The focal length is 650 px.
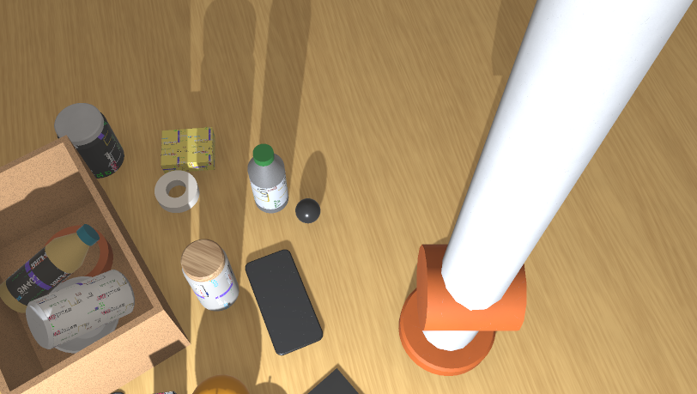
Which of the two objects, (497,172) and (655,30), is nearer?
(655,30)

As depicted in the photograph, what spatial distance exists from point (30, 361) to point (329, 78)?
655 mm

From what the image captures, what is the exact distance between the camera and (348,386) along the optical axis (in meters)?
0.925

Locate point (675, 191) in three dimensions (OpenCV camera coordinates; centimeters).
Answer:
(54.1, -0.9, 108.1)

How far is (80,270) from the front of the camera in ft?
3.268

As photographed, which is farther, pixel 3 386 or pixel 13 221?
pixel 13 221

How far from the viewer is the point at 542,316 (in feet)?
3.219

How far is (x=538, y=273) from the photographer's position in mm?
1012

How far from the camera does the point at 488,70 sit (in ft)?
3.891

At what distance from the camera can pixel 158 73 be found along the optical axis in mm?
1169

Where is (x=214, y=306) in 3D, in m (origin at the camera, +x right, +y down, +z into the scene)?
(-0.195, 0.160, 0.950)

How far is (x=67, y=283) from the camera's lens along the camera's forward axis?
942 mm

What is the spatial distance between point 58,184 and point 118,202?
0.345 feet

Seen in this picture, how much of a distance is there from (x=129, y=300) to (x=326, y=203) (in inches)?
13.36

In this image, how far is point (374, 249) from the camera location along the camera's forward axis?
102.5 cm

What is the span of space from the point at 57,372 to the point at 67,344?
172 millimetres

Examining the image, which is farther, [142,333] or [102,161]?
[102,161]
